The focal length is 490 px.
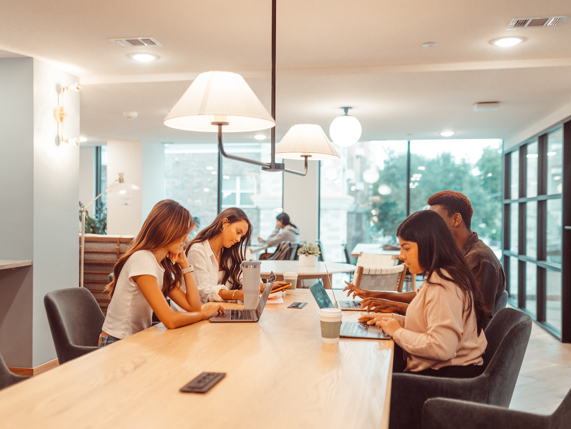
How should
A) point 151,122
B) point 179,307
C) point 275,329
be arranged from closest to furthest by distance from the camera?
point 275,329 → point 179,307 → point 151,122

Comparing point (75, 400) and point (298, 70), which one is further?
point (298, 70)

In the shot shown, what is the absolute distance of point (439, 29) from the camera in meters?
3.06

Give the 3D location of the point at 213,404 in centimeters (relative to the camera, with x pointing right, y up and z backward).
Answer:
(-16, -43, -110)

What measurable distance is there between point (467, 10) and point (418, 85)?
4.69 ft

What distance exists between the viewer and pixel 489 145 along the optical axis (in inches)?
290

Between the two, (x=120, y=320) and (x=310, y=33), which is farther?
(x=310, y=33)

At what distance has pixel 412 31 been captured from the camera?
309cm

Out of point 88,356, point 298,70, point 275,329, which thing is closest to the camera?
point 88,356

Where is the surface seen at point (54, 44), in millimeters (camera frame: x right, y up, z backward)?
(-1602, 1173, -3375)

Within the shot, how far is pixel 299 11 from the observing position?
2.79 metres

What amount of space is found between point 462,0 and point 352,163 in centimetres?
530

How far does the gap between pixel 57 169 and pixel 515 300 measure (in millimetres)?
5951

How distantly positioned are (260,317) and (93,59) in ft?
8.73

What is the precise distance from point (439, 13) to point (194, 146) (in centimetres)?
619

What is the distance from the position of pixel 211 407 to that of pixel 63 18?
268 centimetres

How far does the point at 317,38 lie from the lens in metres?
3.24

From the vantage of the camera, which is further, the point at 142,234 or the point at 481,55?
the point at 481,55

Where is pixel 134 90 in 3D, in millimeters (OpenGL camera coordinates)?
(-1367, 1121, -4427)

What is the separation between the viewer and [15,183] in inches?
143

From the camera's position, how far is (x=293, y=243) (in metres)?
6.74

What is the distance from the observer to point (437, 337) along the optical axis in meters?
1.63

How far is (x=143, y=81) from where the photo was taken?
4153 mm
